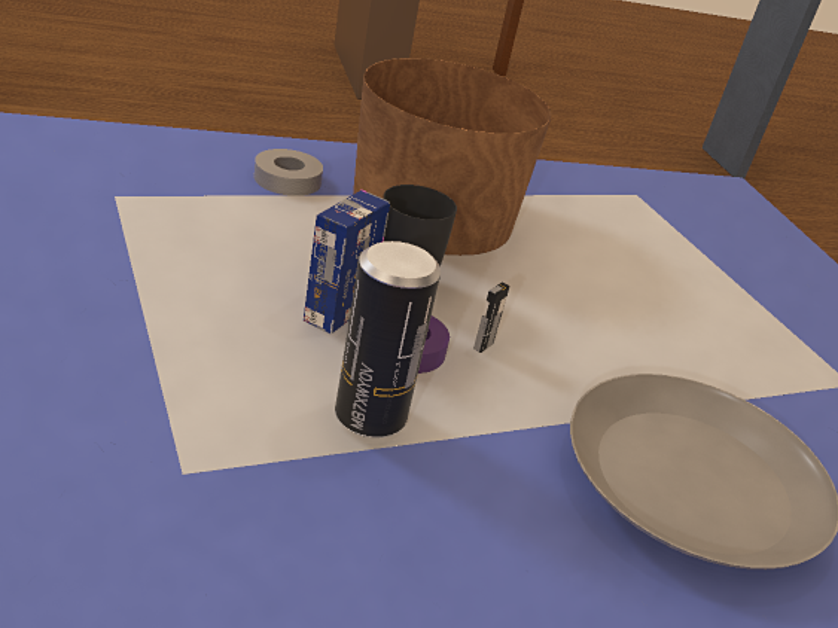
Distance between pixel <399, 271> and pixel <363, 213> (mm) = 145
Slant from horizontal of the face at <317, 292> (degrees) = 90
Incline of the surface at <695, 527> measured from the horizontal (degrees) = 0
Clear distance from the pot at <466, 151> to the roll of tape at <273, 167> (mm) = 35
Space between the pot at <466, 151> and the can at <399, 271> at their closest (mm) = 228
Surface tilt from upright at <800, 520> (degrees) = 64
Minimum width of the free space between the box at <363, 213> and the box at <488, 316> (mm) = 99
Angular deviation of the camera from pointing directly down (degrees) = 57
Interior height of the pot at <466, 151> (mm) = 124
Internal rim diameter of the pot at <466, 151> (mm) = 183
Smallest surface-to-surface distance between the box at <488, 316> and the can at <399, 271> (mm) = 107
